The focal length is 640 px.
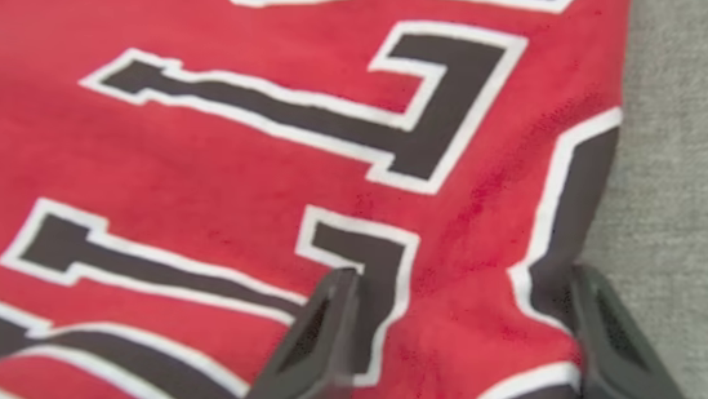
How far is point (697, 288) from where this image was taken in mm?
88

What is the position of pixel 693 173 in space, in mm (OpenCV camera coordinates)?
(55, -4, 98)

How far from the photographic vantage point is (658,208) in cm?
9.7

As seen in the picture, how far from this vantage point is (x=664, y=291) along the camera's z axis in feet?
0.293

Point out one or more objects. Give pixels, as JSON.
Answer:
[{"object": "garment", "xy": [0, 160]}]

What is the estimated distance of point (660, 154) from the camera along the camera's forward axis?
102mm

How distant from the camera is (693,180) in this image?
98mm

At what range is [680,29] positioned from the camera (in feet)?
0.381

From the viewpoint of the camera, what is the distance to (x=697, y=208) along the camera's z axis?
9.5 centimetres

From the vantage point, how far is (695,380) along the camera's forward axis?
82 mm
